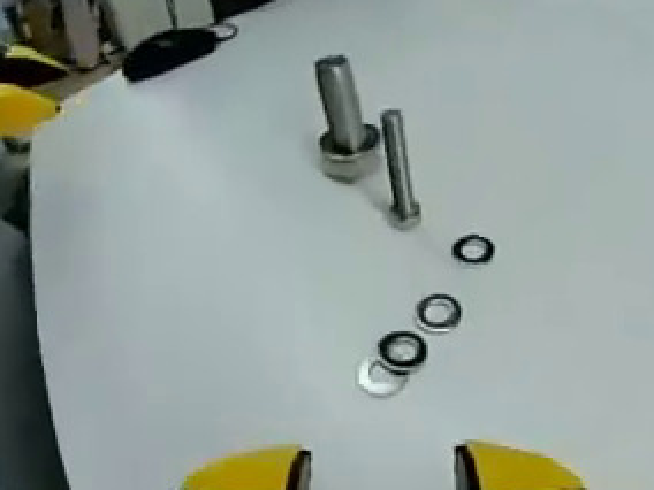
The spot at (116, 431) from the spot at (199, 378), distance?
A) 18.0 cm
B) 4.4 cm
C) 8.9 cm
B
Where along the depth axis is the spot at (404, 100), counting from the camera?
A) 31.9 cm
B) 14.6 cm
A
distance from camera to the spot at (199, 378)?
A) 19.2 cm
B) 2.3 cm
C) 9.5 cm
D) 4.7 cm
A
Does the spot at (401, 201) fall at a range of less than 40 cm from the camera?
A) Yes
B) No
A
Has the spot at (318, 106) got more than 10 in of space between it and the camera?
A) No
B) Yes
B
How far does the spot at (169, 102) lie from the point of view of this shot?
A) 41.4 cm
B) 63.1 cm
A
